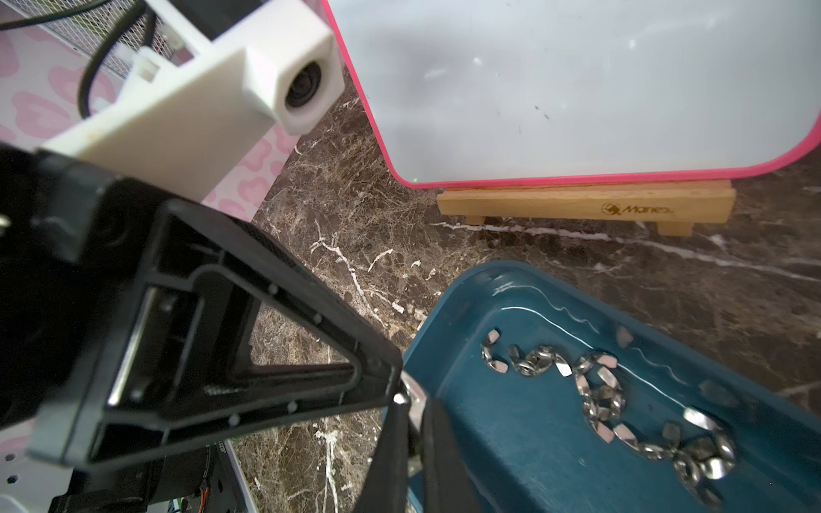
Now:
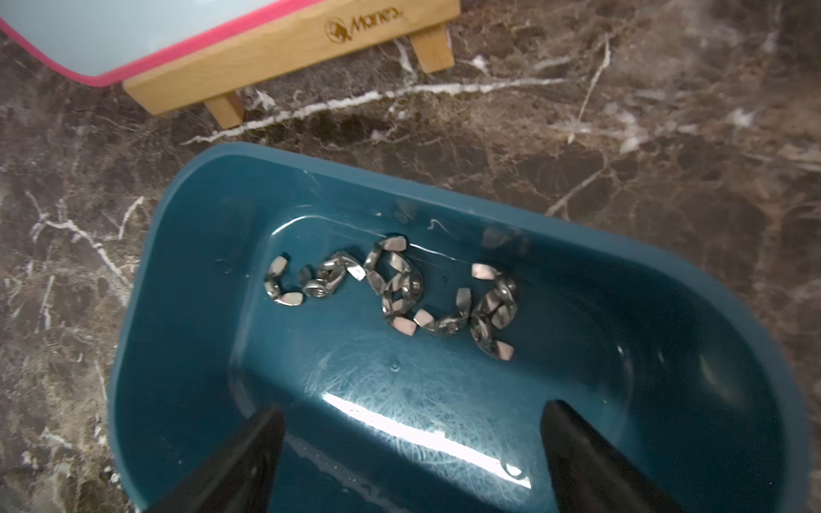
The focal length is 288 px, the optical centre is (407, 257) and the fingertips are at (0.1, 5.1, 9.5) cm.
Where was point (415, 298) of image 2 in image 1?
[620, 413]
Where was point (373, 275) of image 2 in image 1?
[580, 377]
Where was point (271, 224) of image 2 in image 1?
[496, 306]
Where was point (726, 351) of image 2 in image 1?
out of view
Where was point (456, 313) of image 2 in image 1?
[663, 444]
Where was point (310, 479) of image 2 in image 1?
out of view
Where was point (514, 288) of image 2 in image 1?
[735, 448]
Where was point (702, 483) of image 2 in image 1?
out of view
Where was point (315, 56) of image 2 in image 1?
[583, 216]
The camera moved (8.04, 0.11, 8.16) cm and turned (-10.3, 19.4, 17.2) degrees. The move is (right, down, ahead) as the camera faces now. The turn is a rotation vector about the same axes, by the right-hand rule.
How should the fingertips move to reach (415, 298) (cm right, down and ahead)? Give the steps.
Match in image 1: (620, 413)
Lens distortion: small
Corrected for the turn = (620, 413) rotated by (10.3, -19.4, -17.2) degrees = (510, 291)
Shift in x = 510 - 415 = 95 px
Pixels from centre = 510 - 407 = 103 px
Depth = (focal length * move right - pixels from centre * move ahead) / shift = (288 * 8.04 - 103 * 8.16) / 95 = (2315.52 - 840.48) / 95 = 1475.04 / 95 = 15.5 cm
Right of the camera = (x - centre x) * depth / focal length = (415 - 407) * 15.5 / 288 = 0.4 cm
Down from the camera = (y - centre y) * depth / focal length = (298 - 257) * 15.5 / 288 = 2.2 cm
From the fingertips = (right, down, depth) - fingertips = (0.4, 2.2, 15.5) - (0.1, 5.1, 9.5) = (0.3, -2.9, 6.0) cm
Between the fingers? no
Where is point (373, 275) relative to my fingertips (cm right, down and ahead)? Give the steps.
Match in image 1: (580, 377)
Lens distortion: small
Corrected for the turn = (580, 377) rotated by (10.3, -19.4, -17.2) degrees = (478, 276)
Shift in x = 478 - 373 = 105 px
Pixels from centre = 478 - 407 = 71 px
Depth = (focal length * move right - pixels from centre * move ahead) / shift = (288 * 8.04 - 71 * 8.16) / 105 = (2315.52 - 579.36) / 105 = 1736.16 / 105 = 16.5 cm
Right of the camera = (x - centre x) * depth / focal length = (373 - 407) * 16.5 / 288 = -1.9 cm
Down from the camera = (y - centre y) * depth / focal length = (275 - 257) * 16.5 / 288 = 1.0 cm
From the fingertips = (right, down, depth) - fingertips = (-1.9, 1.0, 16.5) - (0.1, 5.1, 9.5) = (-2.0, -4.1, 7.0) cm
Between the fingers? no
